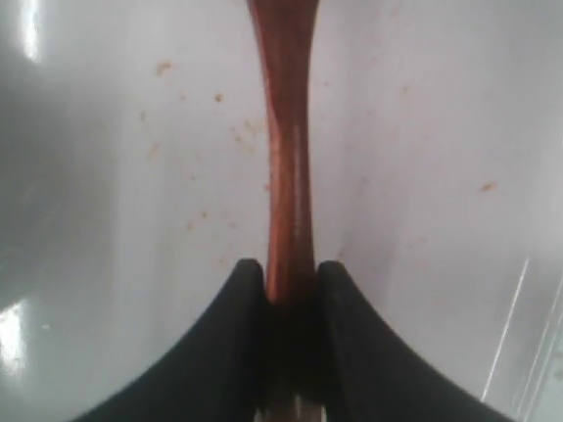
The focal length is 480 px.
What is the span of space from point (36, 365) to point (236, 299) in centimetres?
10.0

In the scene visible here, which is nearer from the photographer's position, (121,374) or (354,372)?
(354,372)

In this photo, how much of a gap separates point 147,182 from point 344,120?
63 mm

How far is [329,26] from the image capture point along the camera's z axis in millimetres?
140

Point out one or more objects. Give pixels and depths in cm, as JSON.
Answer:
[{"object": "slim reddish-brown wooden spoon", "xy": [288, 172], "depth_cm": 10.0}]

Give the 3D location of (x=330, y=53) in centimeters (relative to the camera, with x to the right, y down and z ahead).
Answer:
(1.5, -4.7, 14.2)

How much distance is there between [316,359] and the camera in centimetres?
10.4

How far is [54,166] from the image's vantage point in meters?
0.144

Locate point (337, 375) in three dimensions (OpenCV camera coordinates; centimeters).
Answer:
(0.9, 2.7, 8.2)

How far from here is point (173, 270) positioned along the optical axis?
156 millimetres

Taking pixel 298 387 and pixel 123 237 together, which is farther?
pixel 123 237

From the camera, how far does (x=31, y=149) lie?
0.466ft

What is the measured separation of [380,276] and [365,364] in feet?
0.294

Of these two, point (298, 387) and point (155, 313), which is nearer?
point (298, 387)

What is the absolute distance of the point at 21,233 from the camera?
0.149 meters

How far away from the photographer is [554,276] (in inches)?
6.75

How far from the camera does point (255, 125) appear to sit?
0.478ft

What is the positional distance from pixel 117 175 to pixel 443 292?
114 millimetres
